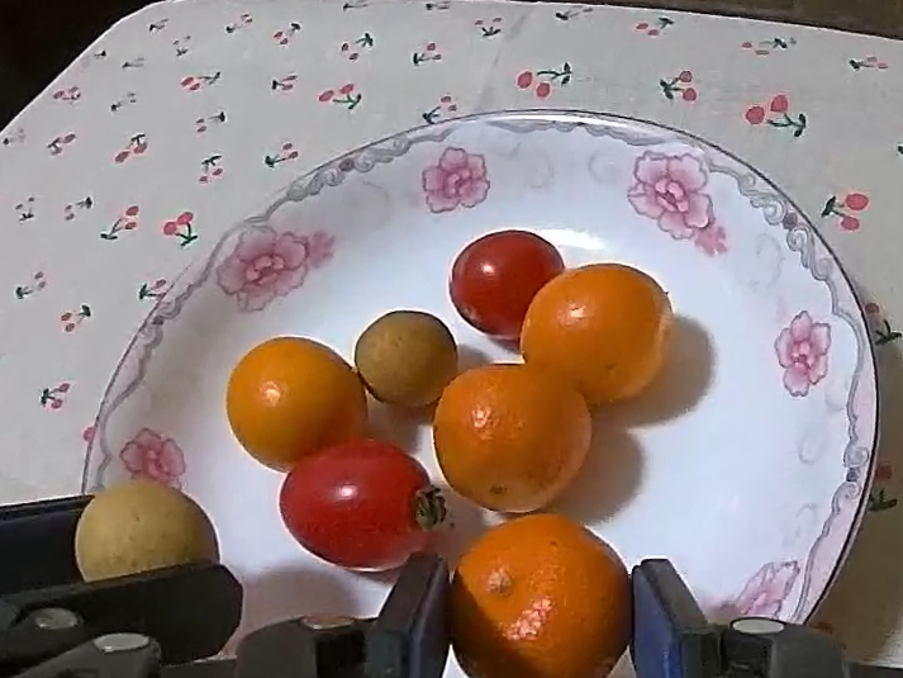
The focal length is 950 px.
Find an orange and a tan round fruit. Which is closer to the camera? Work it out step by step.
Orange: at (536, 597), depth ≈ 13.4 cm
Tan round fruit: at (402, 351), depth ≈ 22.6 cm
Compare the depths: 13.4 < 22.6
Closer: orange
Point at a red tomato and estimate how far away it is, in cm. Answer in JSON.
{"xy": [360, 506], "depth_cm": 20.1}
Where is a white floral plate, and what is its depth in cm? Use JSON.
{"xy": [732, 472], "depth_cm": 20.9}
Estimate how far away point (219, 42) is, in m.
0.394
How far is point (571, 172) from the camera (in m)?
0.259
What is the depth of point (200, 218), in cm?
32.3
